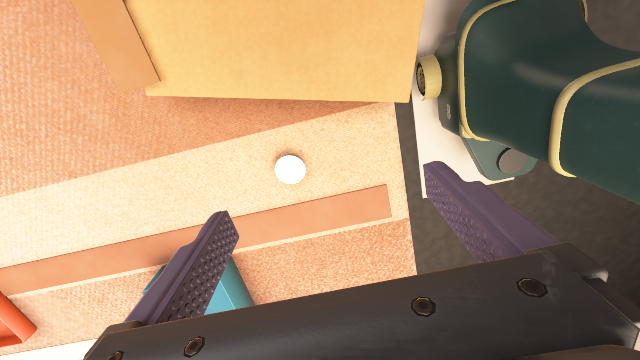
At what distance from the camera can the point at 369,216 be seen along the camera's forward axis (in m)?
0.423

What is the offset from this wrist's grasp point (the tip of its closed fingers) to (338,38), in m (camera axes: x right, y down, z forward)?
(0.016, -0.160, 0.127)

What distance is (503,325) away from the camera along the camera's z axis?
4.7 cm

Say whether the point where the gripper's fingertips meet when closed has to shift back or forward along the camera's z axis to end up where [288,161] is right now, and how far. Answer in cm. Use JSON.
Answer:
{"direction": "forward", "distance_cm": 22.6}

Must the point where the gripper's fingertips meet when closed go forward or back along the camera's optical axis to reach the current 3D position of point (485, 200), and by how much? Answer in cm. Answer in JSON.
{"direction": "back", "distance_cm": 5.3}

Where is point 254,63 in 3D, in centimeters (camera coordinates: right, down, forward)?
(-7.1, -12.6, 28.9)

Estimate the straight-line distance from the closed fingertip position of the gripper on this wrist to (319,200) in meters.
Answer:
0.260

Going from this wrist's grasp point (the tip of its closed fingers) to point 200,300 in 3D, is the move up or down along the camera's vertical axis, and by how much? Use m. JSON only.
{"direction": "down", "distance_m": 0.038}

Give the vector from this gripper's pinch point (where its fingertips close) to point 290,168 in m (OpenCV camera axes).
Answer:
(-0.045, -0.029, 0.230)

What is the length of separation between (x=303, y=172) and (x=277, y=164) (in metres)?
0.039

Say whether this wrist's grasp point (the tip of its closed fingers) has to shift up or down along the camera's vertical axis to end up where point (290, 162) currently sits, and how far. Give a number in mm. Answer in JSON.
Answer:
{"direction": "up", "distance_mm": 38}

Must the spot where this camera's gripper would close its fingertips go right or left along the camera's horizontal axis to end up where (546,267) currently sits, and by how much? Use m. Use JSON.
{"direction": "right", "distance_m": 0.043}

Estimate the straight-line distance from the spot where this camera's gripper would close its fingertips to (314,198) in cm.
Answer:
26.2

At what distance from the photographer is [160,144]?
1.244 ft

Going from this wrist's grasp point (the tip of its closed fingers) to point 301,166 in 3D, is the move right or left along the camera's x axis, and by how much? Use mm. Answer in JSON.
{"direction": "left", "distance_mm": 29}

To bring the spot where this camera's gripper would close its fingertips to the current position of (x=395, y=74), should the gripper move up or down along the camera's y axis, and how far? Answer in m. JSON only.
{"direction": "up", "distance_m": 0.128}

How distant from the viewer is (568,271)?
5.3 cm

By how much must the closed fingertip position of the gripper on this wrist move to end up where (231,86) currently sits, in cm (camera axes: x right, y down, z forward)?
(-10.2, -11.7, 14.7)

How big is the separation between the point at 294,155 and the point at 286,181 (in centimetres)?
4.1
